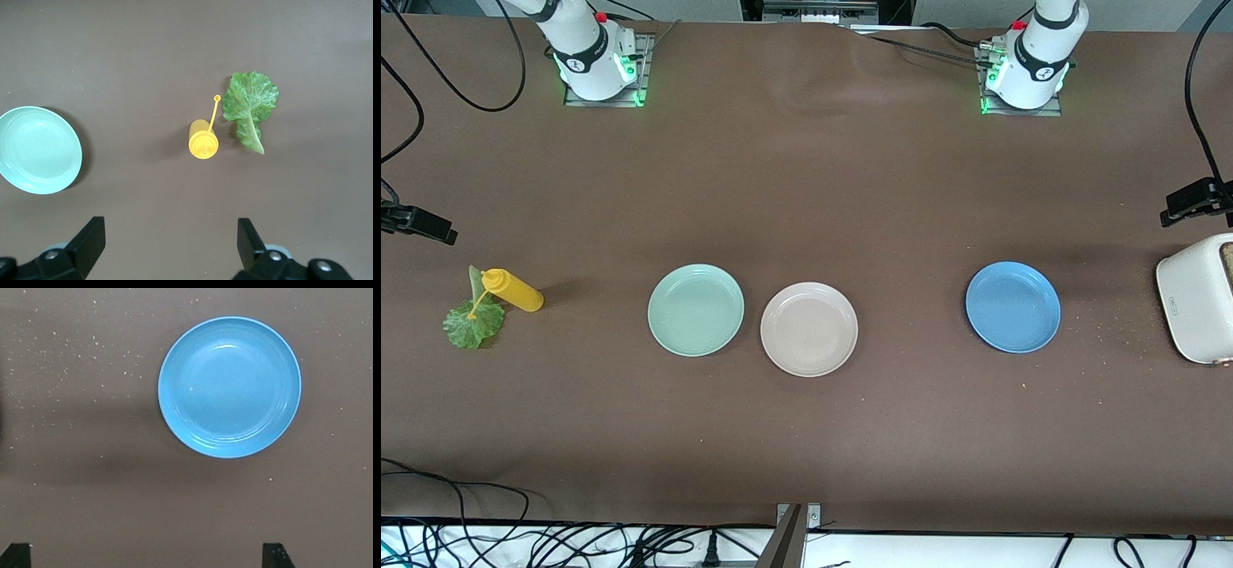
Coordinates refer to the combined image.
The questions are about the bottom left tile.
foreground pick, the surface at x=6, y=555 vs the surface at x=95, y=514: the surface at x=6, y=555
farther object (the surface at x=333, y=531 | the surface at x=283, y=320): the surface at x=333, y=531
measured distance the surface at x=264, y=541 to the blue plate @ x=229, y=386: 25.4 cm
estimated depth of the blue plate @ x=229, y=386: 55.6 cm
